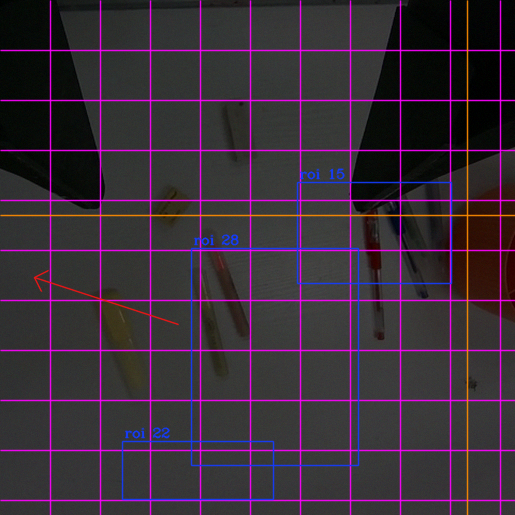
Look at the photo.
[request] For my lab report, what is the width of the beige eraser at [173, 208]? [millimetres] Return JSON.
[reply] {"value_mm": 23}
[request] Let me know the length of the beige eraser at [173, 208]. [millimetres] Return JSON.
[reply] {"value_mm": 34}
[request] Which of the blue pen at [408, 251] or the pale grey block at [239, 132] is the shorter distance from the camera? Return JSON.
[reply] {"value": "pale grey block"}
